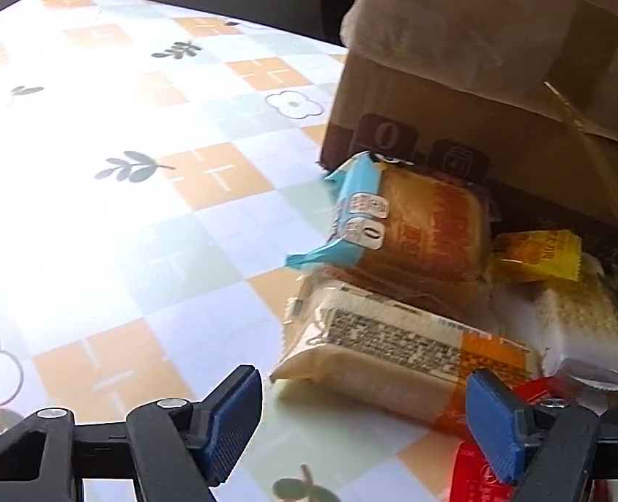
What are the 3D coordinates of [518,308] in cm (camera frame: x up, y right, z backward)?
(-2.9, 10.3, -26.0)

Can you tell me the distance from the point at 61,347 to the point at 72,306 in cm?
2.1

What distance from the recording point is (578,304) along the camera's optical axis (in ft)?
0.81

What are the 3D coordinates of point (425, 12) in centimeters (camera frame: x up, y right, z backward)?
(11.0, 5.1, -23.3)

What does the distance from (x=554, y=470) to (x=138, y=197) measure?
0.23 meters

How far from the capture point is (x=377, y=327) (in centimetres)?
20.0

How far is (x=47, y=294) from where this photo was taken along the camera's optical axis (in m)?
0.21

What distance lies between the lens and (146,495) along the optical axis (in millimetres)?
71

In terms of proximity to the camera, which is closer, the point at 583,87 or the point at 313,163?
the point at 583,87

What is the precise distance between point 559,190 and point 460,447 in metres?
0.15

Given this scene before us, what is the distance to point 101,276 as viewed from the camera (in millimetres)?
225

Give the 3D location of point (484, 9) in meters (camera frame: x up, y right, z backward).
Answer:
(0.109, 0.077, -0.222)

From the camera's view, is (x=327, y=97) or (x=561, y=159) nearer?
(x=561, y=159)

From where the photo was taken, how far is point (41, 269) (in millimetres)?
220

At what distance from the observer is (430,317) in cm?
20.9

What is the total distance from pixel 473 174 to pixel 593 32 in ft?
0.33

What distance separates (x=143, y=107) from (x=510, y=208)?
226 mm

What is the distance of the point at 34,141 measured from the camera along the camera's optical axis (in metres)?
0.28

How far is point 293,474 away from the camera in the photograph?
18.1cm

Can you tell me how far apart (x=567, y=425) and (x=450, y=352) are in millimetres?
112
